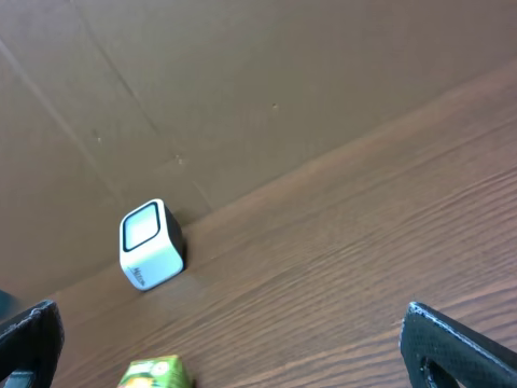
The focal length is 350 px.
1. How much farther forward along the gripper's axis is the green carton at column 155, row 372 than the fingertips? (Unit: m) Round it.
about 0.15 m
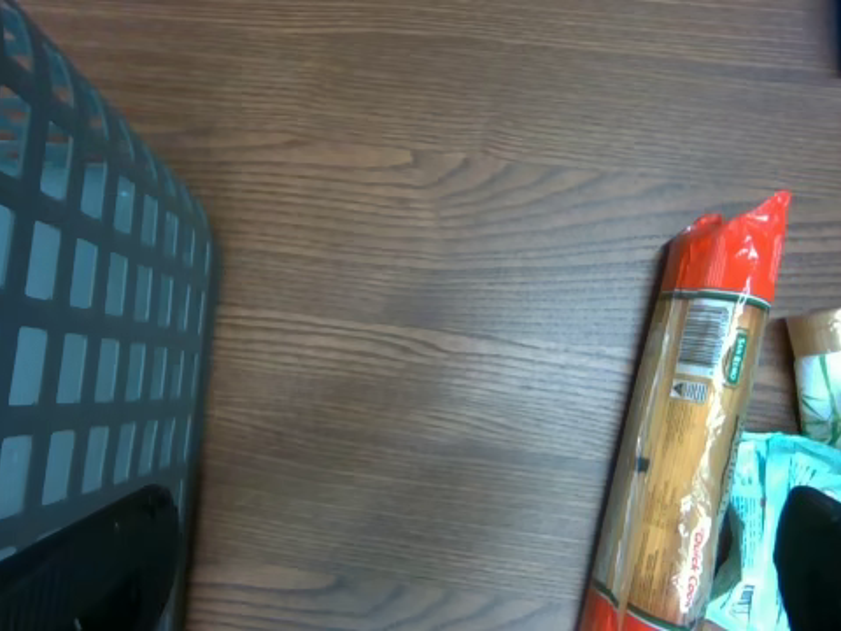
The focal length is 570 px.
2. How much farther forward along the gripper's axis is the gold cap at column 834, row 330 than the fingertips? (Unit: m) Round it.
about 0.23 m
